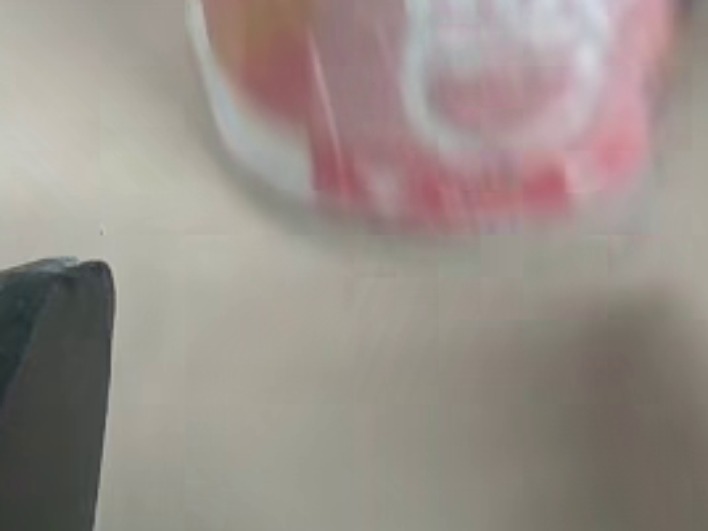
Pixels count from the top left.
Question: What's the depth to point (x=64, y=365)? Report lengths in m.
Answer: 0.084 m

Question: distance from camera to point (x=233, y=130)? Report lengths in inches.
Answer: 5.5 in

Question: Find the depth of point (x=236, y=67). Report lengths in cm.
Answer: 12.8 cm

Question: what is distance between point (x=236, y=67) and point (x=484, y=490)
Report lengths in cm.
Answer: 5.9 cm

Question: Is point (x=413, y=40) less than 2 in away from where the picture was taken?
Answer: no

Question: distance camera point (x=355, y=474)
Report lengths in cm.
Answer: 11.2 cm

